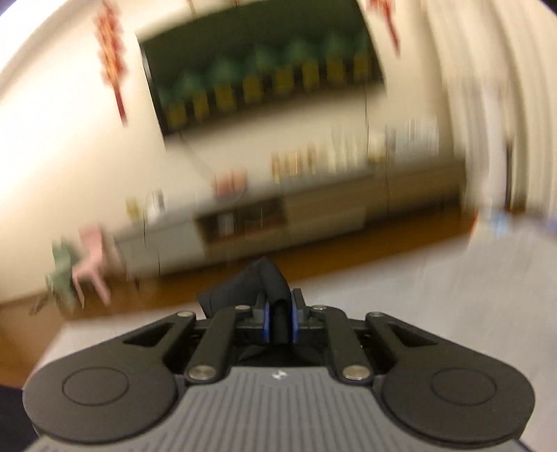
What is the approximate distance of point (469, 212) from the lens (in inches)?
55.14

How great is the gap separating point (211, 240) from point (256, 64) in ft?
3.64

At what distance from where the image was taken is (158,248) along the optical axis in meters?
1.48

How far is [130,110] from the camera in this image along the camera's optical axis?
1.46 m

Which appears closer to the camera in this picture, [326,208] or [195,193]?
[326,208]

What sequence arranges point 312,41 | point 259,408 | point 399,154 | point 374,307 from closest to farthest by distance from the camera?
point 259,408, point 374,307, point 312,41, point 399,154

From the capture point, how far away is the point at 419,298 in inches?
14.32

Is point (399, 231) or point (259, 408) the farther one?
point (399, 231)

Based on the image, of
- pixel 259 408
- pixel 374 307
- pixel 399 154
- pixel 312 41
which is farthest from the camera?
pixel 399 154

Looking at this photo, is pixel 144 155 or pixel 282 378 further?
pixel 144 155

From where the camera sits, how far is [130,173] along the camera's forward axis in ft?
5.39

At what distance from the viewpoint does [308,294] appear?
0.46 meters

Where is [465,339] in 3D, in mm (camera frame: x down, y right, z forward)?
(142, 250, 261)

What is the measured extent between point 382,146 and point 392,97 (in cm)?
39.2

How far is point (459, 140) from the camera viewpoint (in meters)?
1.32

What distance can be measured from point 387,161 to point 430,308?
126.0 centimetres

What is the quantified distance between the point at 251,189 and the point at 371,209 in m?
0.69

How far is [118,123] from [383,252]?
1.95 meters

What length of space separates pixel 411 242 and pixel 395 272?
101.2 cm

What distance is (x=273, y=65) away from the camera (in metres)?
1.32

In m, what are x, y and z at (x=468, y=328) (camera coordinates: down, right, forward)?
(0.133, 0.265, 0.273)

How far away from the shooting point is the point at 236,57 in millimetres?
1287

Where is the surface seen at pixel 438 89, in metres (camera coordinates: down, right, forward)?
(-1.091, 1.207, 1.457)
